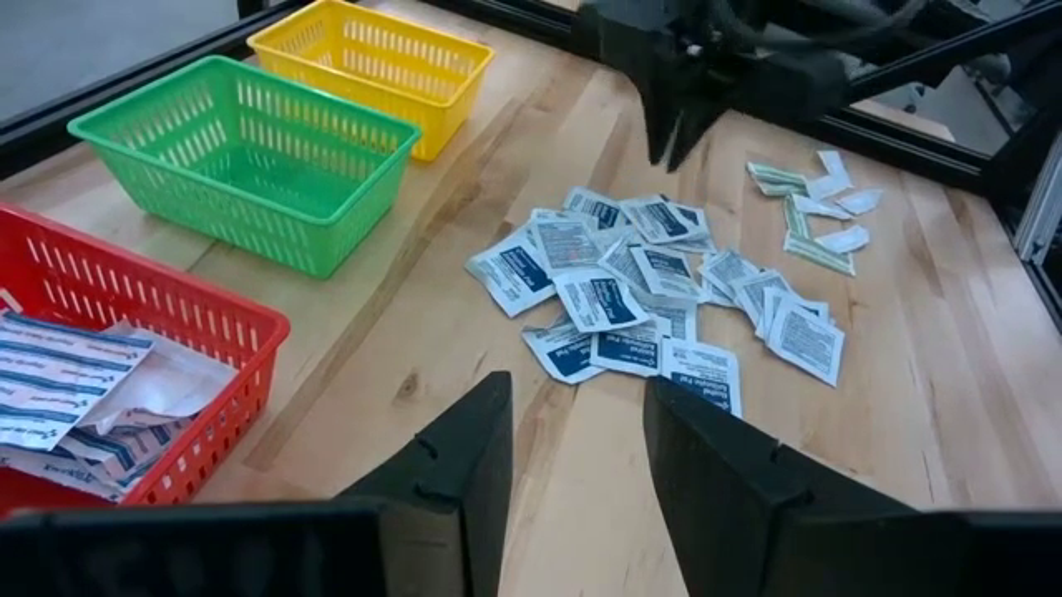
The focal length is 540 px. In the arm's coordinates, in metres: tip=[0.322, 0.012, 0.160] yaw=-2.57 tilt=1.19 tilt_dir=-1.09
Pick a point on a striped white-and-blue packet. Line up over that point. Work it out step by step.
Striped white-and-blue packet: at (63, 364)
Where the gripper would land: below the image
Error right in the image ≈ -0.181 m
Error up in the image ≈ 0.075 m
Image right, in the arm's axes = (cos(yaw), sin(yaw)) = (cos(-2.57), sin(-2.57)) = (-0.841, -0.541)
Image up, in the arm's axes = (-sin(yaw), cos(yaw)) = (0.541, -0.841)
Move = error right · image right + error up · image up = -0.181 · (-0.841, -0.541) + 0.075 · (0.541, -0.841) = (0.193, 0.035) m
New position = tip + move = (0.322, 0.012) + (0.193, 0.035) = (0.515, 0.047) m
Length of the move = √(0.193² + 0.035²) = 0.196 m
Lined up before moving (within 0.02 m)? 0.196 ≥ 0.02, so no
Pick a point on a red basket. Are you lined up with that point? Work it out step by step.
Red basket: at (78, 282)
Where the gripper would land: below the image
Error right in the image ≈ -0.198 m
Error up in the image ≈ 0.117 m
Image right, in the arm's axes = (cos(yaw), sin(yaw)) = (cos(-2.57), sin(-2.57)) = (-0.841, -0.541)
Image up, in the arm's axes = (-sin(yaw), cos(yaw)) = (0.541, -0.841)
Move = error right · image right + error up · image up = -0.198 · (-0.841, -0.541) + 0.117 · (0.541, -0.841) = (0.230, 0.009) m
New position = tip + move = (0.322, 0.012) + (0.230, 0.009) = (0.552, 0.021) m
Length of the move = √(0.230² + 0.009²) = 0.230 m
Lined up (within 0.02 m)? 0.230 ≥ 0.02, so no
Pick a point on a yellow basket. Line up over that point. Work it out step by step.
Yellow basket: at (385, 63)
Where the gripper would land: below the image
Error right in the image ≈ -0.122 m
Error up in the image ≈ 0.415 m
Image right, in the arm's axes = (cos(yaw), sin(yaw)) = (cos(-2.57), sin(-2.57)) = (-0.841, -0.541)
Image up, in the arm's axes = (-sin(yaw), cos(yaw)) = (0.541, -0.841)
Move = error right · image right + error up · image up = -0.122 · (-0.841, -0.541) + 0.415 · (0.541, -0.841) = (0.327, -0.283) m
New position = tip + move = (0.322, 0.012) + (0.327, -0.283) = (0.649, -0.271) m
Length of the move = √(0.327² + (-0.283)²) = 0.432 m
Lined up before moving (within 0.02 m)? 0.432 ≥ 0.02, so no
